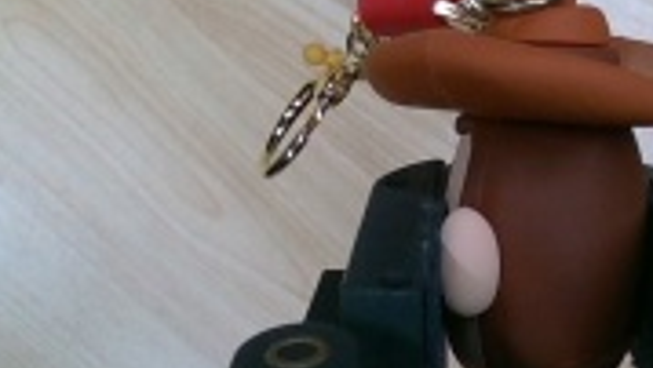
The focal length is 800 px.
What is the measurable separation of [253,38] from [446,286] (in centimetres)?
23.4

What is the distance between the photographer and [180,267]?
0.306 metres

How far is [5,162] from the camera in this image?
1.024 feet

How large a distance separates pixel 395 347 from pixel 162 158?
24.2 centimetres

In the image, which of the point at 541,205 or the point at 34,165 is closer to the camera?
the point at 541,205

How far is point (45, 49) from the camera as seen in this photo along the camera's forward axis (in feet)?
1.030

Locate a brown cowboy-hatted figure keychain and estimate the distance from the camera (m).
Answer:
(545,220), 0.087 m

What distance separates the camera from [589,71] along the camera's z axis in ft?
0.263

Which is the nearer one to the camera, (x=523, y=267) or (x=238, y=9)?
(x=523, y=267)

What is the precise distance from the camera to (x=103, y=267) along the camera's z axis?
30.8cm

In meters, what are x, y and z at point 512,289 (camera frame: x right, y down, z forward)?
(0.021, 0.012, 0.088)

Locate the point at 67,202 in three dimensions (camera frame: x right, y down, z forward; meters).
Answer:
(-0.092, 0.007, 0.310)

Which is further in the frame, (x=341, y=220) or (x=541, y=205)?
(x=341, y=220)

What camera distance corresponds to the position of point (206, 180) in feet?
1.010

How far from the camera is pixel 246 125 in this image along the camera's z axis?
30.8 cm

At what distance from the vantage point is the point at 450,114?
0.305 meters

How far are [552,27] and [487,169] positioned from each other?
1.8 centimetres
